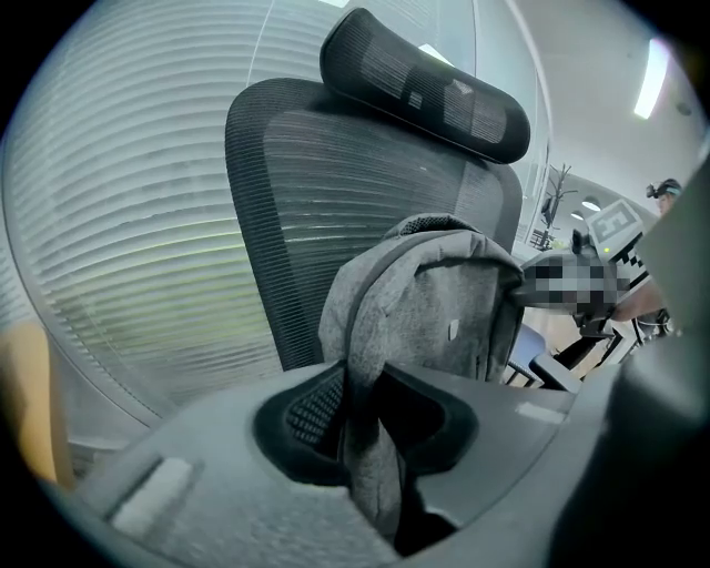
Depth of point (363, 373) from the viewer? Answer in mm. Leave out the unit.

92

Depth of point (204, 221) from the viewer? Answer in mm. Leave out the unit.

182

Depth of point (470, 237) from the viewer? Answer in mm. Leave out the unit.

133

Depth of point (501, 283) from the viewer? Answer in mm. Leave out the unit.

164

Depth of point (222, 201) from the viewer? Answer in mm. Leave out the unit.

184

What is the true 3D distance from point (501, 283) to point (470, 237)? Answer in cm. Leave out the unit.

8.8

